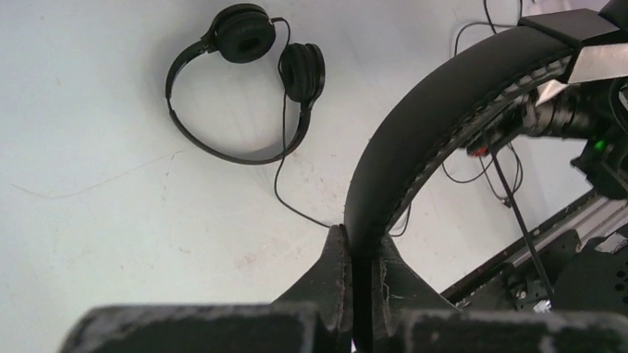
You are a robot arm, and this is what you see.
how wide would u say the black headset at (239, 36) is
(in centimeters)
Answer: My estimate is 15.7 cm.
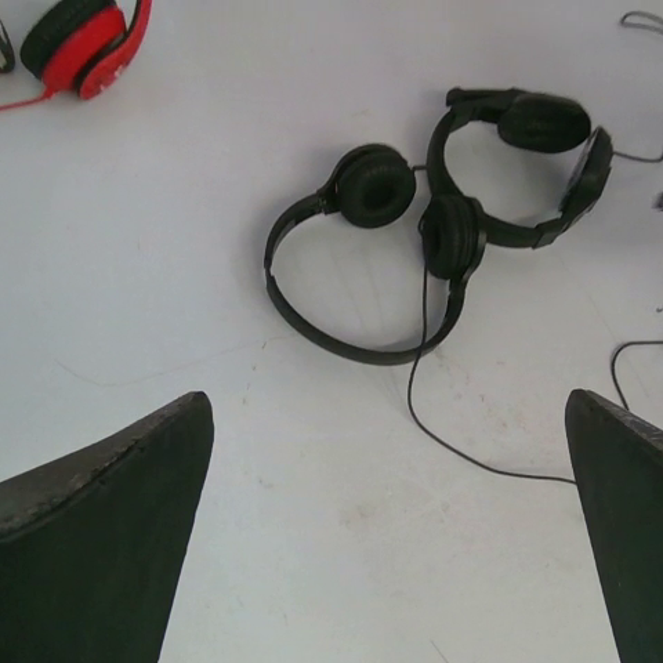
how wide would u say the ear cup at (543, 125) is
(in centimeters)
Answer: My estimate is 5.3 cm.
